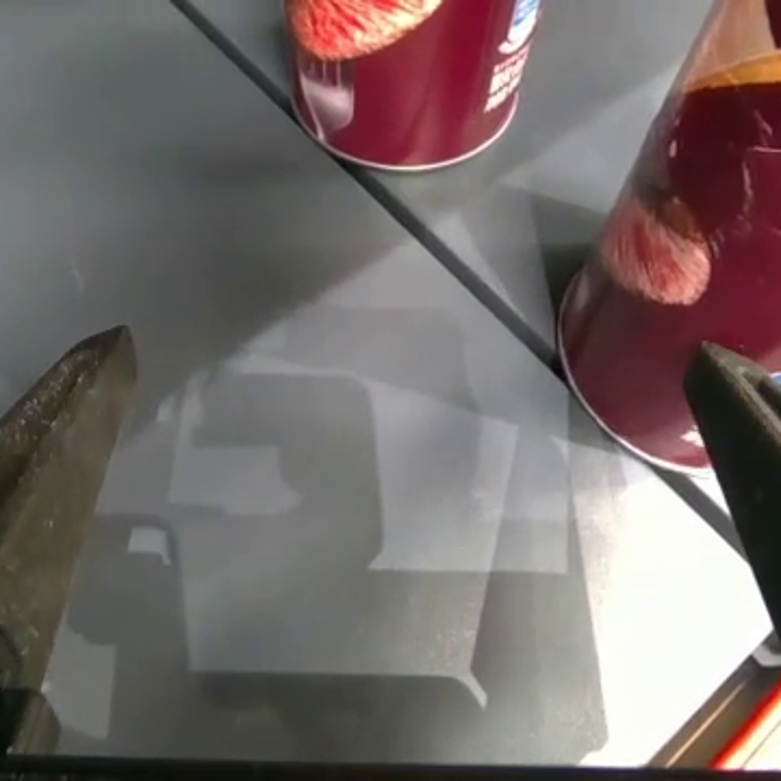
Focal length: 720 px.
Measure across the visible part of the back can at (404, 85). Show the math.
True size ≈ 6.1 cm
Opposite edges: (293, 85), (519, 85)
Size in pixels = 519 - 293 = 226 px
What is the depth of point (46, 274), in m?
0.186
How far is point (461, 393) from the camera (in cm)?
17.1
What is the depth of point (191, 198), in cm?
19.7
